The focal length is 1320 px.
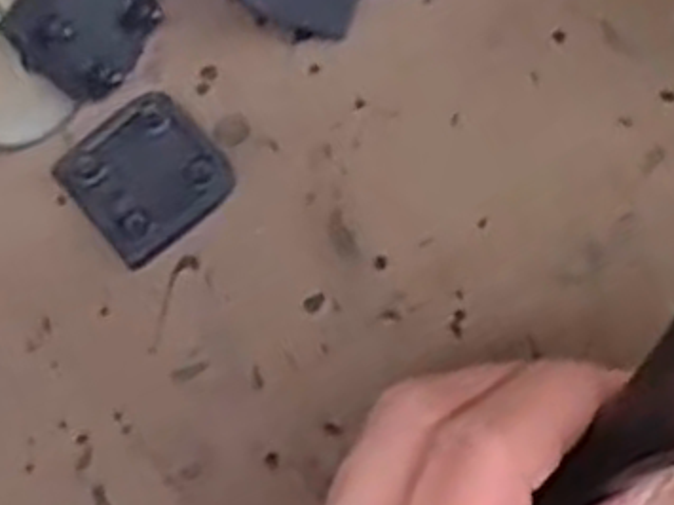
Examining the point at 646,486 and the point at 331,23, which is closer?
the point at 646,486

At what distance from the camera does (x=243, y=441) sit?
0.30m

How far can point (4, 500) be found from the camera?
294 mm

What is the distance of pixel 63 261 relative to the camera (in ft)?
1.00

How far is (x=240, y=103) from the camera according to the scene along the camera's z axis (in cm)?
31.7

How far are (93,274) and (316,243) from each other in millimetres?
52

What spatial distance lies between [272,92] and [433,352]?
0.241 feet

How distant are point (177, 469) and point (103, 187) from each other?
68mm

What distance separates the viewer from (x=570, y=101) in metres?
0.32

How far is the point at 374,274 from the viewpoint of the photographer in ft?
1.01

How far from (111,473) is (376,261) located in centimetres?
7.7

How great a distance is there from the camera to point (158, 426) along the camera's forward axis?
0.30 metres

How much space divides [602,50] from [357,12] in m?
0.06

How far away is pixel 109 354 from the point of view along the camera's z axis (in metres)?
0.30

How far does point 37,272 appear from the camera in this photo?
0.30 m

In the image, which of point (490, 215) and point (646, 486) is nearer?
point (646, 486)

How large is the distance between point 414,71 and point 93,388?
0.350ft

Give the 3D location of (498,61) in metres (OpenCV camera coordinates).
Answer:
(0.039, -0.046, 0.319)

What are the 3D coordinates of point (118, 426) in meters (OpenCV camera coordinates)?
(-0.049, 0.039, 0.297)

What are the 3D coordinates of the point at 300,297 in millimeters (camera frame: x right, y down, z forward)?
(-8, 10, 305)

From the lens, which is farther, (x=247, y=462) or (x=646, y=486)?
(x=247, y=462)
